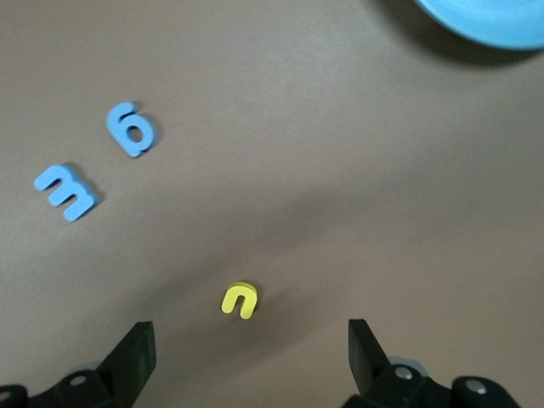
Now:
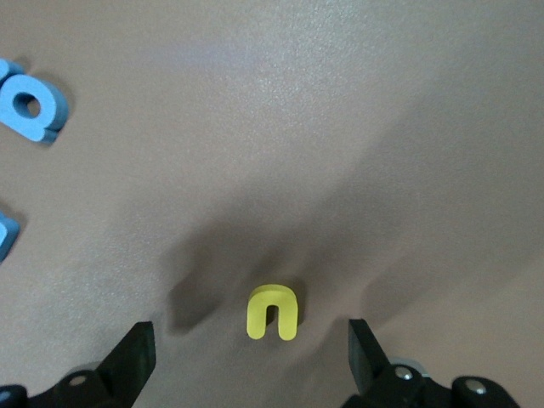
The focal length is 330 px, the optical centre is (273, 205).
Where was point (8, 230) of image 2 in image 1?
[93, 202]
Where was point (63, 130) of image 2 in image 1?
[148, 151]
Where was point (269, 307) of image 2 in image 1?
[239, 296]
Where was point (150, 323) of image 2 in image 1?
on the gripper
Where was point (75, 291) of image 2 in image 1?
[119, 250]
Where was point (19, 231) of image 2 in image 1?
[97, 203]
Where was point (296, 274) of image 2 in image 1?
[261, 280]
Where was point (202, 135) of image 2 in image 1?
[233, 182]
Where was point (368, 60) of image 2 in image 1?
[343, 172]
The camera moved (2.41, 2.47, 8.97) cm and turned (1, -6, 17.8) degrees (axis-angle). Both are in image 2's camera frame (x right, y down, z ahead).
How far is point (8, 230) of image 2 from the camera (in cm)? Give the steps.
Match in image 1: (93, 202)
Lens distortion: small
Without the rotation = (93, 202) rotated by (-1, 6, -17.8) degrees = (143, 255)
Shift in x = 143 − 8 = 135 px
Pixels from centre = 143 − 273 = -130 px
Depth = (focal length × move right − pixels from centre × move ahead) / shift = (330 × 2.41 − (-130) × 8.97) / 135 = (795.3 − (-1166.1)) / 135 = 1961.4 / 135 = 14.5 cm
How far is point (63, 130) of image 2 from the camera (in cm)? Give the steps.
Match in image 1: (148, 151)
Lens distortion: small
Without the rotation = (148, 151) rotated by (-1, 6, -17.8) degrees = (177, 193)
Shift in x = 177 − 63 = 114 px
Pixels from centre = 177 − 273 = -96 px
Depth = (focal length × move right − pixels from centre × move ahead) / shift = (330 × 2.41 − (-96) × 8.97) / 114 = (795.3 − (-861.12)) / 114 = 1656.42 / 114 = 14.5 cm
